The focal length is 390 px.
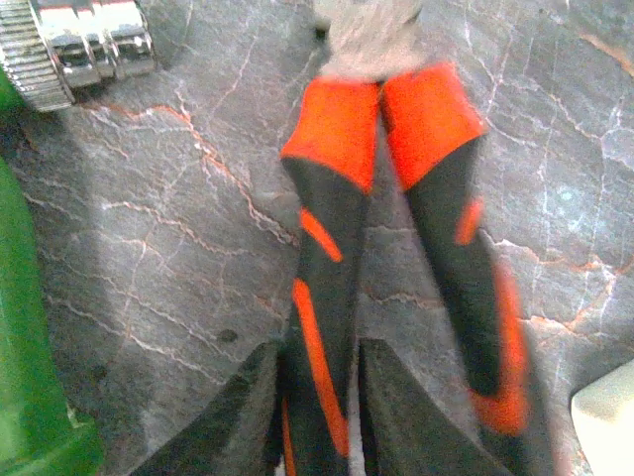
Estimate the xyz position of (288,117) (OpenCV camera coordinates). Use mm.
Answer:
(-9, -33, 102)

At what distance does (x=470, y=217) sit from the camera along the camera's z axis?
82 millimetres

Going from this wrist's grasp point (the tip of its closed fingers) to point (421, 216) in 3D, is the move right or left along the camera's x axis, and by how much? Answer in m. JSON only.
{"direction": "right", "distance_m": 0.021}

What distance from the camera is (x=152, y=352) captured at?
0.090 metres

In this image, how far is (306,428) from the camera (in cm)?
7.3

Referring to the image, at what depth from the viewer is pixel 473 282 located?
3.23 inches

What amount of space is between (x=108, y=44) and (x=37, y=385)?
0.071 metres

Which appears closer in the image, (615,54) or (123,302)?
(123,302)

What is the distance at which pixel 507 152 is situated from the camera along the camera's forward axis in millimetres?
114

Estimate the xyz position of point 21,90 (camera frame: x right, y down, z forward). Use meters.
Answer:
(-0.062, -0.031, 0.078)

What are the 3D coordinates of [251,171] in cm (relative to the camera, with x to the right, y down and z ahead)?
(-1.8, -1.8, 9.8)

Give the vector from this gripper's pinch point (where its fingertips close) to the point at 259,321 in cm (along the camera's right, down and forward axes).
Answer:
(-1.7, -1.4, 0.1)

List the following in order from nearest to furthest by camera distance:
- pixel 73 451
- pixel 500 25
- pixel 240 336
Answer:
pixel 73 451
pixel 240 336
pixel 500 25

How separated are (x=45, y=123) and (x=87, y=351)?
0.177 feet

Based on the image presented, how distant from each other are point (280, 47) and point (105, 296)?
0.077 metres

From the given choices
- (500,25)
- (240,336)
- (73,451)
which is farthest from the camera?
(500,25)

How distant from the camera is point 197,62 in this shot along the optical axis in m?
0.098

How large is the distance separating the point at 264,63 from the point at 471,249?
0.070 metres

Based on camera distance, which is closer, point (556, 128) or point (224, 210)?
point (224, 210)

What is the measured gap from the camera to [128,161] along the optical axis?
93 mm

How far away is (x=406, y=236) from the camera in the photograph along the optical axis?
106 mm

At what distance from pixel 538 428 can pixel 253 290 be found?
70 millimetres

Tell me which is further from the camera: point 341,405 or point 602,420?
point 602,420

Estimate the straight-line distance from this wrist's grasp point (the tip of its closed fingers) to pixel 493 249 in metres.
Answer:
0.060

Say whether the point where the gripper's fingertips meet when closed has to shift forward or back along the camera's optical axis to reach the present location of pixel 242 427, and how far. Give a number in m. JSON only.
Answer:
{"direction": "back", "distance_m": 0.038}

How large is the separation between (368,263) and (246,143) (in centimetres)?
4.4

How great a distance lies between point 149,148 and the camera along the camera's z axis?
0.308 feet
